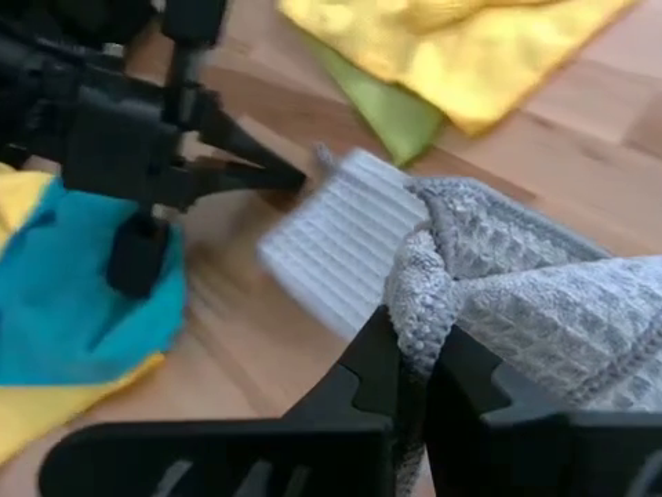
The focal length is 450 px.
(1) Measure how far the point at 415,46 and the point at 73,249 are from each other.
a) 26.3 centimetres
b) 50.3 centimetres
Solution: a) 26.3 centimetres
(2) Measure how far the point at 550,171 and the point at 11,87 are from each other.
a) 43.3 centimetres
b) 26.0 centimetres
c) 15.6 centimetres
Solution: b) 26.0 centimetres
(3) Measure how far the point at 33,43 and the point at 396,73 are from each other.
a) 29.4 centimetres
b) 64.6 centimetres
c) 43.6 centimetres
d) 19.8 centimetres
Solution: d) 19.8 centimetres
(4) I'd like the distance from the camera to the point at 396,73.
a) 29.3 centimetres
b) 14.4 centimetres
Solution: a) 29.3 centimetres
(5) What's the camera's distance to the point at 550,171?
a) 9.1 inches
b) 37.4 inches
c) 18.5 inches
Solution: a) 9.1 inches
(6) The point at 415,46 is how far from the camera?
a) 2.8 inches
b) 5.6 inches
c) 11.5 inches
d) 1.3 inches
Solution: c) 11.5 inches
